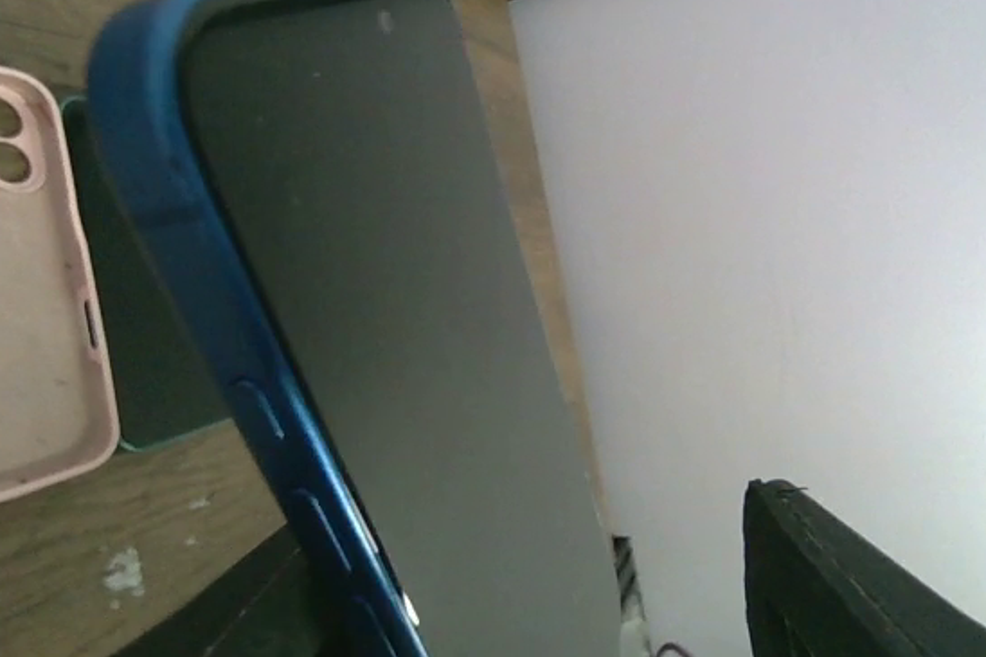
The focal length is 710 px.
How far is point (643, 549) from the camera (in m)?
0.897
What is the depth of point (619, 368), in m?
0.896
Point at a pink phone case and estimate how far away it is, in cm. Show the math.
Position in the image: (42, 386)
Edges: (45, 89), (45, 485)
Span in pixels = 485 - 89 = 396 px
True span ≈ 14.9 cm
Distance = focal length * true span / span in pixels = 710 * 14.9 / 396 = 26.7 cm
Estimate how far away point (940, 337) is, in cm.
78.8
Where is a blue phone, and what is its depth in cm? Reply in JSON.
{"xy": [294, 134], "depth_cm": 6.6}
